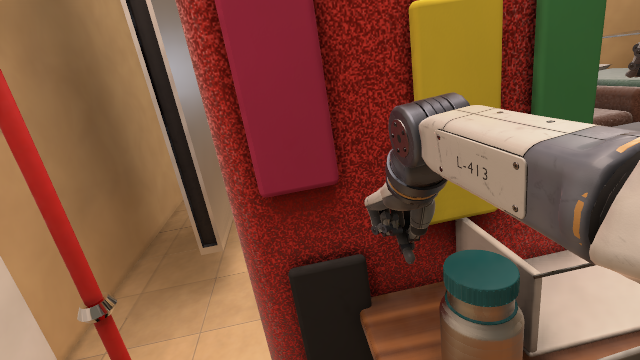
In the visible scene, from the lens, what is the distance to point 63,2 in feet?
6.89

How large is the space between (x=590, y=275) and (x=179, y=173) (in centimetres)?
158.1

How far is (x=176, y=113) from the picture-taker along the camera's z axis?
1558 mm

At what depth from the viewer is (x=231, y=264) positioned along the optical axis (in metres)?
2.15

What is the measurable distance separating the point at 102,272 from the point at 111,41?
6.052 ft

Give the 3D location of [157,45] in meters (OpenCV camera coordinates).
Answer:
(-0.727, -0.601, 1.461)

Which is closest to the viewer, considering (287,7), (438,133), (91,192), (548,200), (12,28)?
(548,200)

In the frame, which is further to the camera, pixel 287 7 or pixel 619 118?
pixel 619 118

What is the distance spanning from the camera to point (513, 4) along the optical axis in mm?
462

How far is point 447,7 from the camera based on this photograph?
42.8 centimetres

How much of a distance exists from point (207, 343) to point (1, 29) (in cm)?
179.2

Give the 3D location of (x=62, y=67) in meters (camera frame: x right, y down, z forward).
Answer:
(-1.550, -0.677, 1.967)

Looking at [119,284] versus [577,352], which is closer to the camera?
[577,352]

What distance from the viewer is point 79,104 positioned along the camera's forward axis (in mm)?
2063

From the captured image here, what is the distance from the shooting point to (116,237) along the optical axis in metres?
2.19

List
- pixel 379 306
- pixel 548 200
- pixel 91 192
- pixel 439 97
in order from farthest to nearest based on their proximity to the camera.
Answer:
pixel 91 192
pixel 379 306
pixel 439 97
pixel 548 200

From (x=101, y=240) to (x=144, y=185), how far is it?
79.3 centimetres

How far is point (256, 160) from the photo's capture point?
1.500 feet

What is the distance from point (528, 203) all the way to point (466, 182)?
51 mm

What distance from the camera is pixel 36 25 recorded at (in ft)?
5.95

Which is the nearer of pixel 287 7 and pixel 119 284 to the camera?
pixel 287 7

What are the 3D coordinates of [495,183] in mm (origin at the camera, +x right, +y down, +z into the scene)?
(101, 2, 189)

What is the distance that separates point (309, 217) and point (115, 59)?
2883 millimetres
